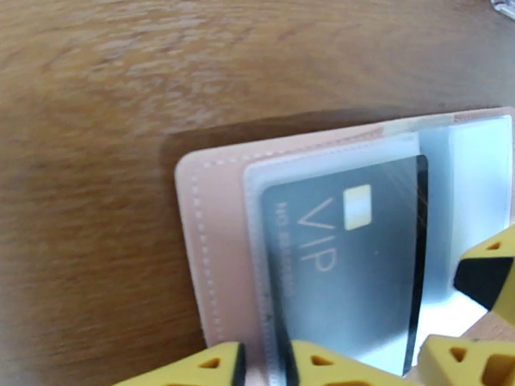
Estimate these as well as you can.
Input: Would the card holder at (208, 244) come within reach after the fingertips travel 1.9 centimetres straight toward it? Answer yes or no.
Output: no
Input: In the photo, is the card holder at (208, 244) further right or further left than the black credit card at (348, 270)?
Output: left
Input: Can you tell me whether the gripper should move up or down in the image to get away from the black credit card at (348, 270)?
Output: down
